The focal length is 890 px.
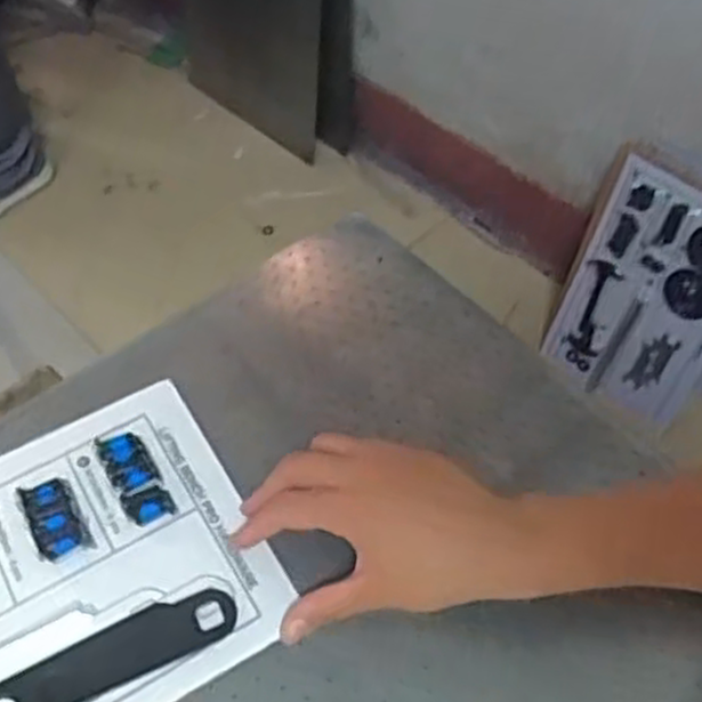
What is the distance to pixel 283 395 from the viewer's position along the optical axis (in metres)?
0.581

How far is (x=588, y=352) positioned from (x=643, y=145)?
13.91 inches

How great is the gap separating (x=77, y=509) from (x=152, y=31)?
6.346ft

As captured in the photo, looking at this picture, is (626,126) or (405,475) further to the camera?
(626,126)

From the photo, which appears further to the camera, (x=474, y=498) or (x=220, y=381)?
(x=220, y=381)

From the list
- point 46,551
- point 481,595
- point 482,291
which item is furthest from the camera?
point 482,291

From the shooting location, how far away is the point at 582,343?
4.705ft

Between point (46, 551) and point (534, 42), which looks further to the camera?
point (534, 42)

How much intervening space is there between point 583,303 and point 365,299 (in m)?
0.857

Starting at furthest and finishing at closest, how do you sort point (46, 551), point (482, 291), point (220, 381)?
point (482, 291) > point (220, 381) > point (46, 551)

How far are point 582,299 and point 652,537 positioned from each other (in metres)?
0.992

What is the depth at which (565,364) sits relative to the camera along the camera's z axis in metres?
1.462

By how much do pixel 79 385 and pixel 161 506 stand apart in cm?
11.8

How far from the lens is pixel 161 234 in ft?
5.940

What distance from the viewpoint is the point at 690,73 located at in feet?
3.673

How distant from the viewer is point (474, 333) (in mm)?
613

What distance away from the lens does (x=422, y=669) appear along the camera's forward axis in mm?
469

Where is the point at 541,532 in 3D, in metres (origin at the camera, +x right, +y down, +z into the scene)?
(0.097, 0.092, 0.453)

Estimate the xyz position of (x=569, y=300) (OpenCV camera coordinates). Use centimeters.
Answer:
(34.8, -8.0, 142.7)

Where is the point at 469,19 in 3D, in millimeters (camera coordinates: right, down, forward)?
(189, -528, 1416)

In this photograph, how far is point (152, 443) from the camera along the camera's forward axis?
0.545 m

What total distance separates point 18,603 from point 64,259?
1378 mm

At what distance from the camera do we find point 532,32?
139.4cm
